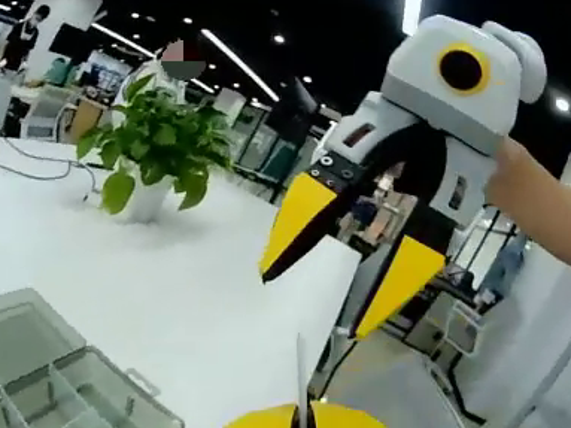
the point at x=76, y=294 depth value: 33.2 cm
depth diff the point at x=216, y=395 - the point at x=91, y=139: -25.9 cm
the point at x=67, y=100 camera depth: 227.3 cm
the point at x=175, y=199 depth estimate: 98.3 cm
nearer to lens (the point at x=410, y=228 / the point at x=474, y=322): the point at x=410, y=228
